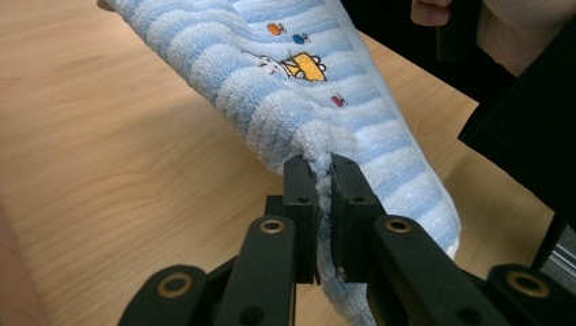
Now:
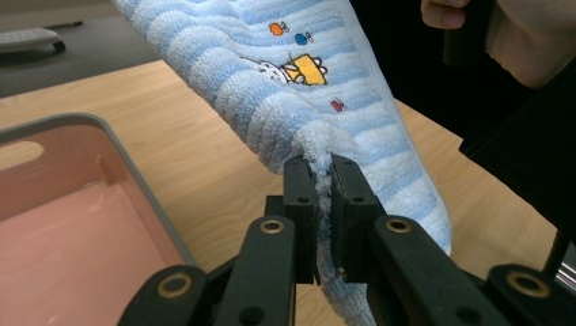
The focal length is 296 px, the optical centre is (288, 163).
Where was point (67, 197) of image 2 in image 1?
out of view
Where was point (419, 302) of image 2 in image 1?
on the gripper
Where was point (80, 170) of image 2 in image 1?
out of view
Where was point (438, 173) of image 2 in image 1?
[418, 123]
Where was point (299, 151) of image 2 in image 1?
moved
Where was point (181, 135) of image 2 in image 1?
[80, 70]
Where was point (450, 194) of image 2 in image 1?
[433, 148]
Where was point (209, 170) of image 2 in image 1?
[112, 115]
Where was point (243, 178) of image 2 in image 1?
[160, 126]
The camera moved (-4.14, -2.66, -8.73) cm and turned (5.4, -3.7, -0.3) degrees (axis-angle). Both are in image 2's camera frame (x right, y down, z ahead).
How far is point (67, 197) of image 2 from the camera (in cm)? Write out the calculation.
In image 1: out of view, so can't triangulate
Estimated depth ≈ 30.3 cm
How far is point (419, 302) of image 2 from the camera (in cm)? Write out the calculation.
In image 1: it moves with the camera, so can't triangulate
Estimated depth ≈ 5.0 cm
